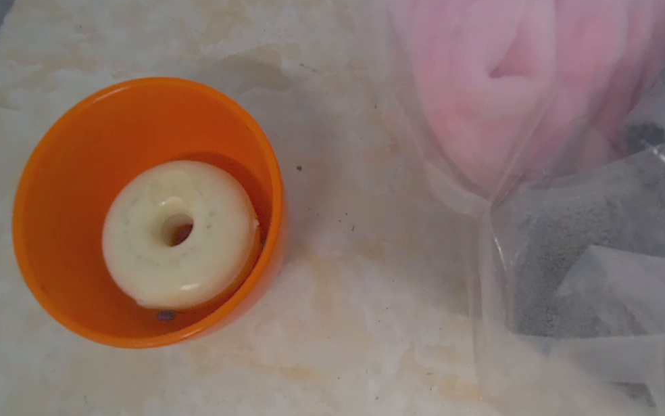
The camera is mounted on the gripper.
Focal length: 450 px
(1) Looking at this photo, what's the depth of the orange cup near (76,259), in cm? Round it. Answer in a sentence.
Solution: In camera coordinates, the orange cup near (76,259) has a depth of 24 cm.
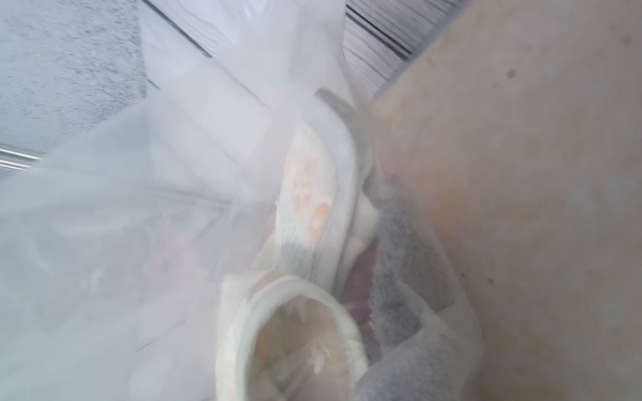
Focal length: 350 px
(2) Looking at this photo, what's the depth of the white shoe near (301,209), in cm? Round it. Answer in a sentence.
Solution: In camera coordinates, the white shoe near (301,209) has a depth of 18 cm.
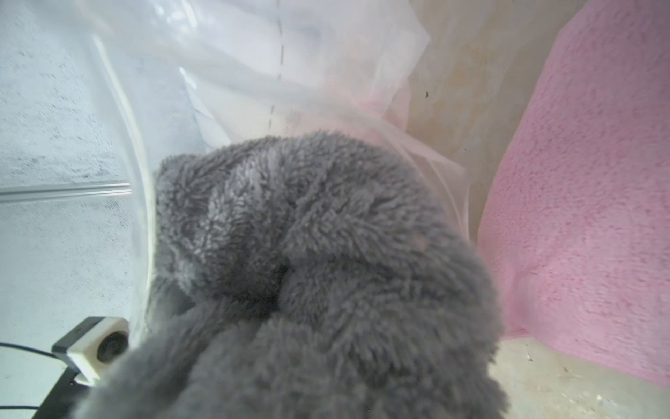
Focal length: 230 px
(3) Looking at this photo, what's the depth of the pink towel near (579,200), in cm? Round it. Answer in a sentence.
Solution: In camera coordinates, the pink towel near (579,200) has a depth of 13 cm.
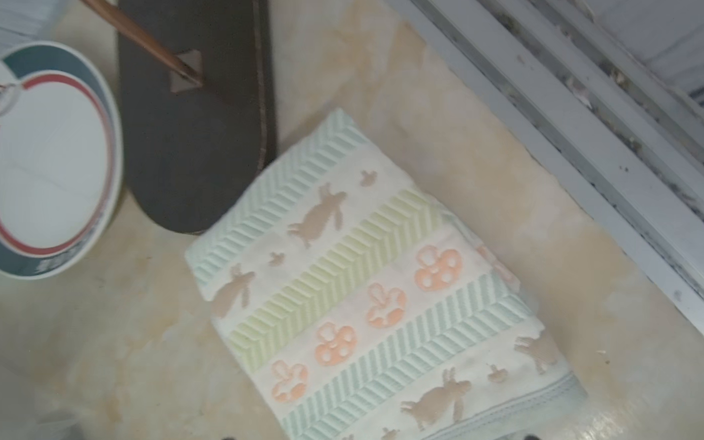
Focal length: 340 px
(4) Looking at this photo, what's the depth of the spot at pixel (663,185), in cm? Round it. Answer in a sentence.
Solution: In camera coordinates, the spot at pixel (663,185) has a depth of 18 cm.
